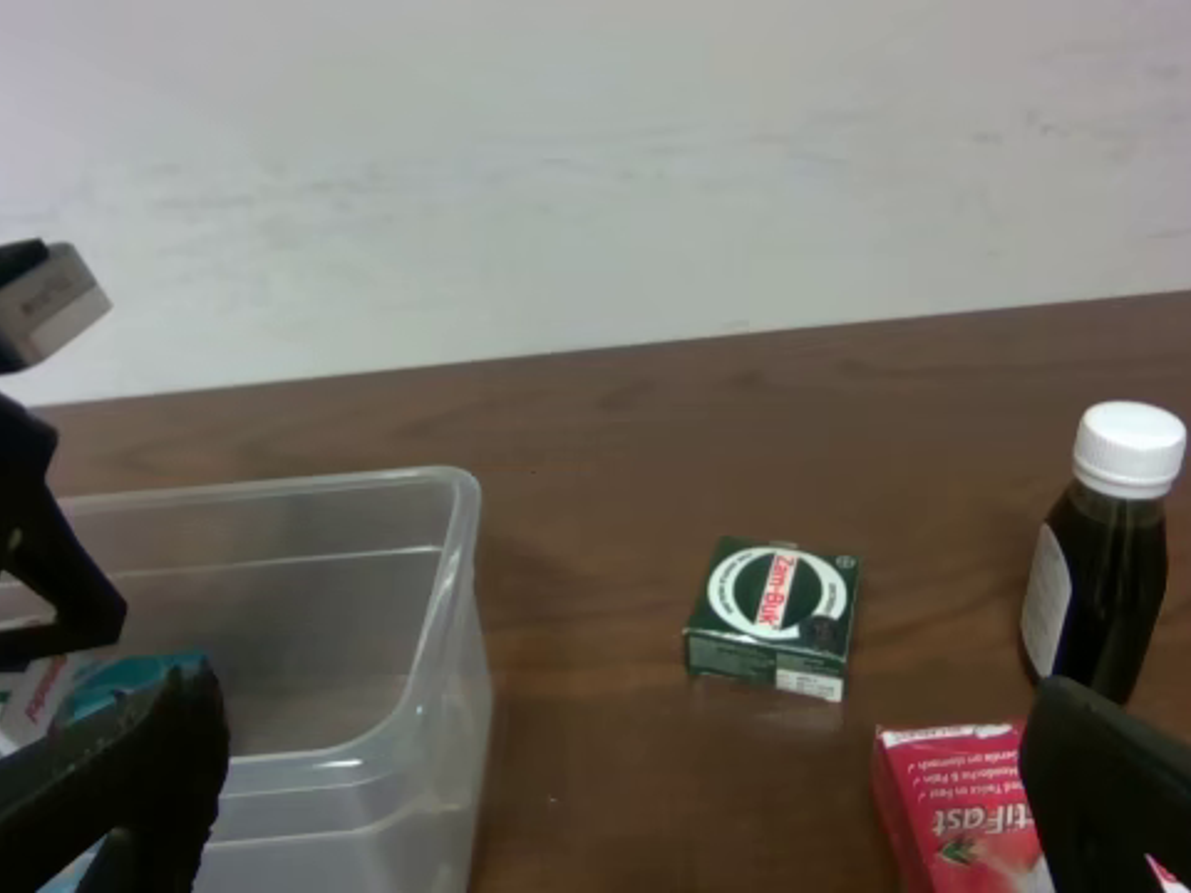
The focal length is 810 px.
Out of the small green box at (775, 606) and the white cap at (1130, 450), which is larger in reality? The small green box
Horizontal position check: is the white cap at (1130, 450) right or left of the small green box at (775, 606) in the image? Right
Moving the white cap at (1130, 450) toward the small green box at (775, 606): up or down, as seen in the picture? Down
